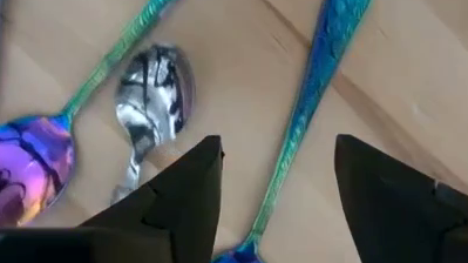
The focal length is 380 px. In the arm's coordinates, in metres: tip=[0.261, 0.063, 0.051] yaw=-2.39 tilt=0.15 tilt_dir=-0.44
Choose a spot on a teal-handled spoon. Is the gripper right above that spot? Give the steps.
Teal-handled spoon: pixel (316, 93)
Spot straight below the gripper: (280, 89)
Error right in the image ≈ 0.016 m
Error up in the image ≈ -0.002 m
Image right, in the arm's axes = (cos(yaw), sin(yaw)) = (cos(-2.39), sin(-2.39)) = (-0.731, -0.683)
Image up, in the arm's axes = (-sin(yaw), cos(yaw)) = (0.683, -0.731)
Move = error right * image right + error up * image up = 0.016 * (-0.731, -0.683) + (-0.002) * (0.683, -0.731) = (-0.013, -0.009) m
Goal = tip + move = (0.261, 0.063) + (-0.013, -0.009) = (0.248, 0.054) m
Length of the move = sqrt((-0.013)^2 + (-0.009)^2) = 0.016 m
Lined up (within 0.02 m)? 0.016 < 0.02, so yes
